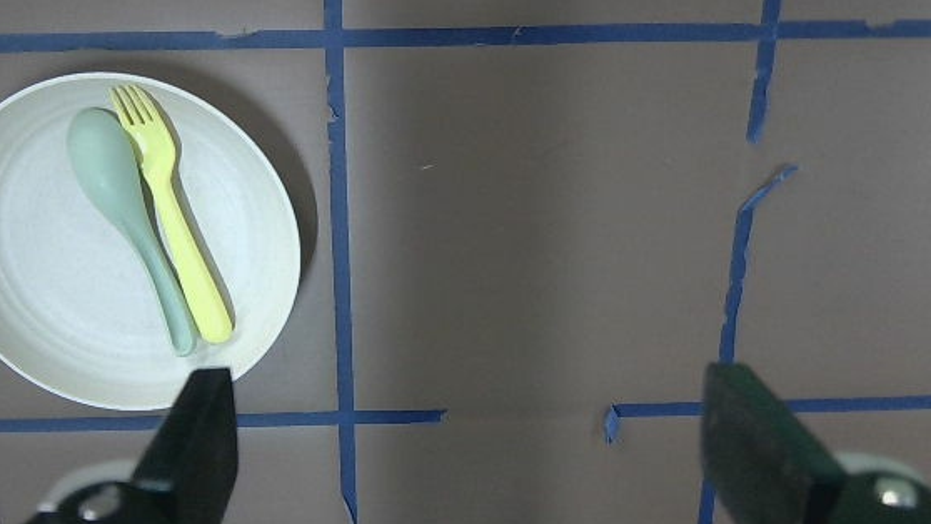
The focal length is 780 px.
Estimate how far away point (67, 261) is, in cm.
45.5
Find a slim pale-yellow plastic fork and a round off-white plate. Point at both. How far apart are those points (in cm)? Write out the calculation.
Slim pale-yellow plastic fork: pixel (139, 117), depth: about 42.4 cm
Round off-white plate: pixel (50, 287), depth: about 45.7 cm
Gap across the image: about 11.6 cm
Depth gap = 45.7 - 42.4 = 3.3 cm
Distance = sqrt(gap across the image^2 + depth gap^2) = sqrt(11.6^2 + 3.3^2) = 12.1 cm
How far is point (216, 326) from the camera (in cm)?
45.5
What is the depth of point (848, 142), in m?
0.448
